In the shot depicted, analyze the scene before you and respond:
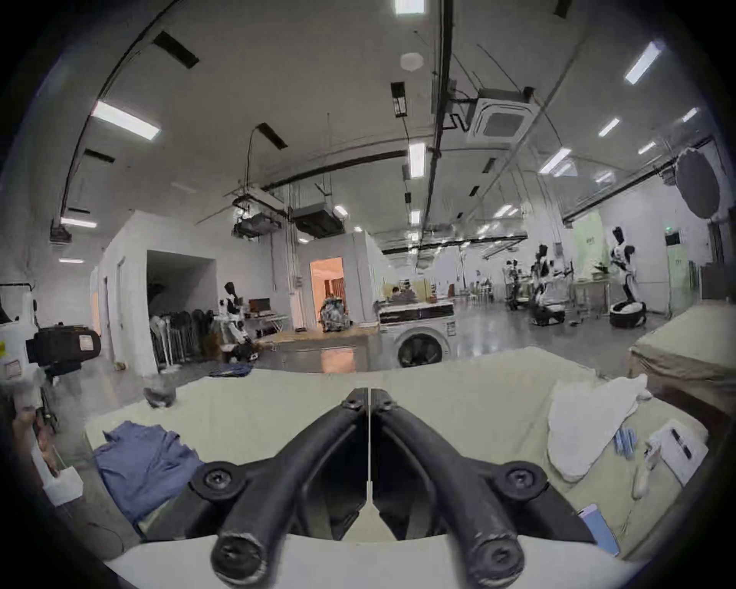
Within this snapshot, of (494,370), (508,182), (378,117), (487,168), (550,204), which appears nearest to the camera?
(494,370)

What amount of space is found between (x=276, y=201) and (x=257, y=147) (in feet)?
6.642

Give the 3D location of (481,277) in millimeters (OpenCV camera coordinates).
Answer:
(4345, -660, 7599)

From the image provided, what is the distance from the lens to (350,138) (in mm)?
4990

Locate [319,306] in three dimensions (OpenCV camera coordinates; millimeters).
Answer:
(-1650, 401, 7230)

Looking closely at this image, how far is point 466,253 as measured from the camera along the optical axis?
7812 millimetres

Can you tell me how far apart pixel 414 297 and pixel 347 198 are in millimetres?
4997

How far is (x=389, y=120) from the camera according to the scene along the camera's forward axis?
172.84 inches

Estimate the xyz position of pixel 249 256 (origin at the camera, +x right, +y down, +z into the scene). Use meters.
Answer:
(-3.537, -1.136, 5.852)

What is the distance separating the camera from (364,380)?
1029mm

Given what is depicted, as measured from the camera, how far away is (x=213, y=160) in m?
4.446

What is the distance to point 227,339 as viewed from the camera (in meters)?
4.604

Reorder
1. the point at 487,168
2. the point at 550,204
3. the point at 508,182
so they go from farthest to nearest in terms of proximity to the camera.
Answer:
the point at 487,168 > the point at 508,182 > the point at 550,204

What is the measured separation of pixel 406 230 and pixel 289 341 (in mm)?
8133

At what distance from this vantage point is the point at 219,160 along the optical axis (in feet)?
14.931

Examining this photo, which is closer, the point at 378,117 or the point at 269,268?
the point at 378,117

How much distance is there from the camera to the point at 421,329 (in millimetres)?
1616

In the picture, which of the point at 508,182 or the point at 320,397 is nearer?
the point at 320,397

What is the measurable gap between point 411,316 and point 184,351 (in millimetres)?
5065

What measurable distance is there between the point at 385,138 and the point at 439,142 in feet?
8.295

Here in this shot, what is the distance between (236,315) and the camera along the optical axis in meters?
3.737

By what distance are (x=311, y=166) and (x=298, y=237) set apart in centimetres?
244.6

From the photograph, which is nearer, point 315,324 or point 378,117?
point 378,117
